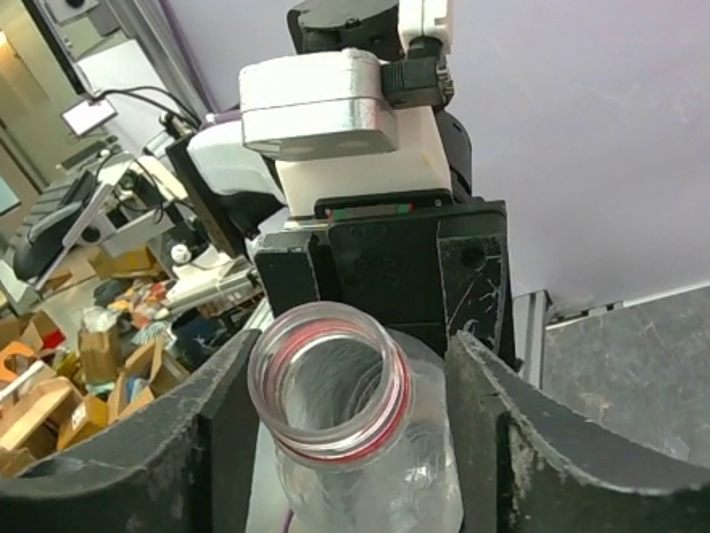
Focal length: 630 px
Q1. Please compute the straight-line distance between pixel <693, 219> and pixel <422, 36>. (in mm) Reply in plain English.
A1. ~631 mm

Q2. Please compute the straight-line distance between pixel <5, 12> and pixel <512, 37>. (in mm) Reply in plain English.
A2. ~4812 mm

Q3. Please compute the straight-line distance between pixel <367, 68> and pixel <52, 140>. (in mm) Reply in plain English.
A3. ~5253 mm

